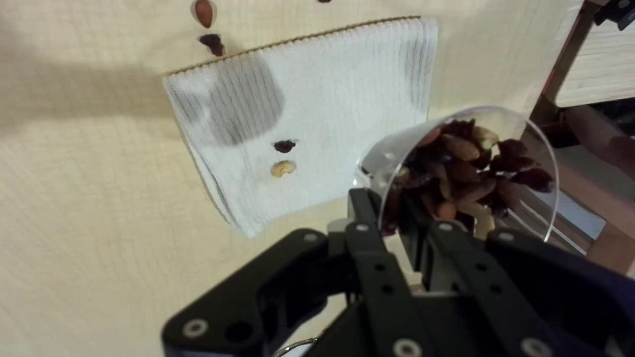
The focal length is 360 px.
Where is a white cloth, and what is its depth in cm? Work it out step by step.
Pixel: (343, 108)
Opposite edges: (194, 162), (432, 70)
Span in the image = √((432 - 194)² + (162 - 70)²) = 255 px
True span ≈ 23.3 cm
Depth = focal length · true span / span in the image = 360 · 23.3 / 255 = 32.9 cm
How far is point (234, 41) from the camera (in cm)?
28.1
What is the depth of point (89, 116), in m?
0.290
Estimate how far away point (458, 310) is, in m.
0.091
